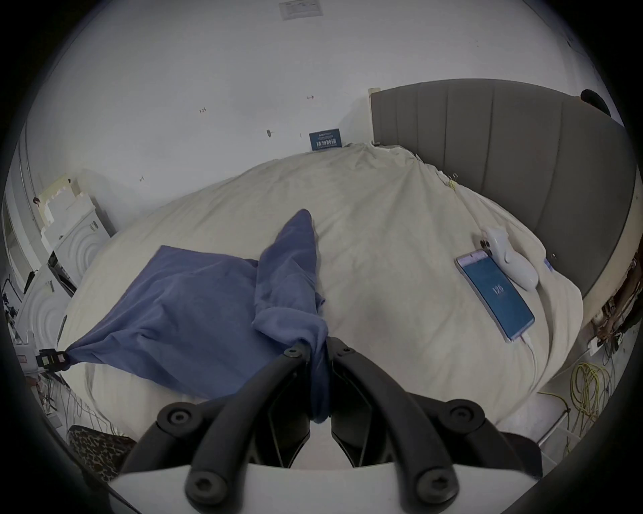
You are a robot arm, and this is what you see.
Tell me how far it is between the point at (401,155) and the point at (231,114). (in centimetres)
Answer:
93.9 cm
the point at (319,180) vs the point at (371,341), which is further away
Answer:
the point at (319,180)
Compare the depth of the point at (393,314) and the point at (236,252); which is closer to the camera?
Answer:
the point at (393,314)
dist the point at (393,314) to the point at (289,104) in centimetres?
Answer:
113.1 cm
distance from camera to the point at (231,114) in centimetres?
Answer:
79.4 cm
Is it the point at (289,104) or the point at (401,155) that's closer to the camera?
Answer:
the point at (401,155)
